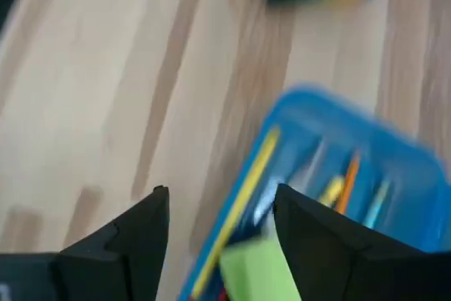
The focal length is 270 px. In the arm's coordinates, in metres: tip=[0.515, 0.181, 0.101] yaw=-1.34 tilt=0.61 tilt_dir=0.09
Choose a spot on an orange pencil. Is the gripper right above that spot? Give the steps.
Orange pencil: pixel (342, 201)
Where the gripper would land: (198, 208)
Error right in the image: about 0.114 m
Error up in the image: about 0.006 m
Image right, in the arm's axes = (cos(yaw), sin(yaw)) = (cos(-1.34), sin(-1.34)) = (0.229, -0.973)
Image up, in the arm's axes = (-sin(yaw), cos(yaw)) = (0.973, 0.229)
Move = error right * image right + error up * image up = 0.114 * (0.229, -0.973) + 0.006 * (0.973, 0.229) = (0.032, -0.110) m
Target = tip + move = (0.515, 0.181) + (0.032, -0.110) = (0.547, 0.071) m
Length of the move = sqrt(0.032^2 + (-0.110)^2) = 0.115 m
Lined up (within 0.02 m)? 0.115 >= 0.02, so no
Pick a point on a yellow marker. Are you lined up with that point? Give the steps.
Yellow marker: pixel (269, 145)
Where the gripper would land: (198, 208)
Error right in the image: about 0.052 m
Error up in the image: about 0.046 m
Image right, in the arm's axes = (cos(yaw), sin(yaw)) = (cos(-1.34), sin(-1.34)) = (0.229, -0.973)
Image up, in the arm's axes = (-sin(yaw), cos(yaw)) = (0.973, 0.229)
Move = error right * image right + error up * image up = 0.052 * (0.229, -0.973) + 0.046 * (0.973, 0.229) = (0.057, -0.040) m
Target = tip + move = (0.515, 0.181) + (0.057, -0.040) = (0.572, 0.141) m
Length of the move = sqrt(0.057^2 + (-0.040)^2) = 0.070 m
Lined up (within 0.02 m)? 0.070 >= 0.02, so no
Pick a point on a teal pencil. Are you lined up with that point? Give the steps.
Teal pencil: pixel (378, 201)
Where the gripper would land: (198, 208)
Error right in the image: about 0.147 m
Error up in the image: about 0.006 m
Image right, in the arm's axes = (cos(yaw), sin(yaw)) = (cos(-1.34), sin(-1.34)) = (0.229, -0.973)
Image up, in the arm's axes = (-sin(yaw), cos(yaw)) = (0.973, 0.229)
Move = error right * image right + error up * image up = 0.147 * (0.229, -0.973) + 0.006 * (0.973, 0.229) = (0.040, -0.142) m
Target = tip + move = (0.515, 0.181) + (0.040, -0.142) = (0.555, 0.039) m
Length of the move = sqrt(0.040^2 + (-0.142)^2) = 0.148 m
Lined up (within 0.02 m)? 0.148 >= 0.02, so no
